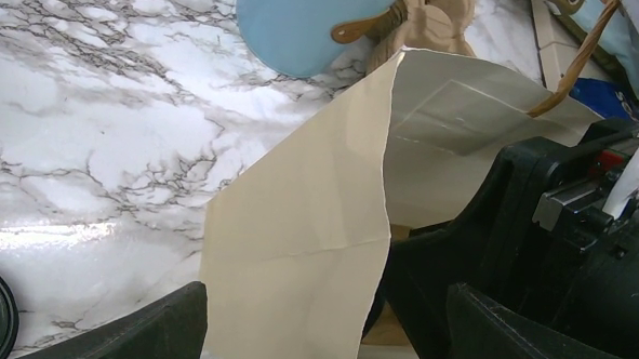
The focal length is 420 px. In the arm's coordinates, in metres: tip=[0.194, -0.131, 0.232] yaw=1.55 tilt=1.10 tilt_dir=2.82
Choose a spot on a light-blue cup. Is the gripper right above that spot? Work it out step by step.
Light-blue cup: pixel (289, 12)
Spot straight below the gripper: (327, 292)
Offset right in the image: about 0.040 m, ignoring height (the point only appears left of the landing spot because of the viewpoint)
Offset up in the image: about 0.218 m
Image right, in the arm's axes = (cos(yaw), sin(yaw)) = (cos(1.55), sin(1.55)) = (0.021, 1.000)
Image up, in the arm's axes = (-sin(yaw), cos(yaw)) = (-1.000, 0.021)
Move = offset right * image right + offset up * image up = 0.040 * (0.021, 1.000) + 0.218 * (-1.000, 0.021) = (-0.217, 0.045) m
Goal = tip + move = (0.194, -0.131) + (-0.217, 0.045) = (-0.023, -0.086) m
Length of the move = sqrt((-0.217)^2 + 0.045^2) = 0.222 m
Lined up (within 0.02 m)? 0.222 >= 0.02, so no
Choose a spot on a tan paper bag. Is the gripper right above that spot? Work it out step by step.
Tan paper bag: pixel (401, 149)
Spot straight below the gripper: (327, 292)
Offset right in the image: about 0.047 m
Offset up in the image: about 0.066 m
Image right, in the arm's axes = (cos(yaw), sin(yaw)) = (cos(1.55), sin(1.55)) = (0.021, 1.000)
Image up, in the arm's axes = (-sin(yaw), cos(yaw)) = (-1.000, 0.021)
Move = offset right * image right + offset up * image up = 0.047 * (0.021, 1.000) + 0.066 * (-1.000, 0.021) = (-0.065, 0.048) m
Goal = tip + move = (0.194, -0.131) + (-0.065, 0.048) = (0.129, -0.083) m
Length of the move = sqrt((-0.065)^2 + 0.048^2) = 0.081 m
Lined up (within 0.02 m)? 0.081 >= 0.02, so no
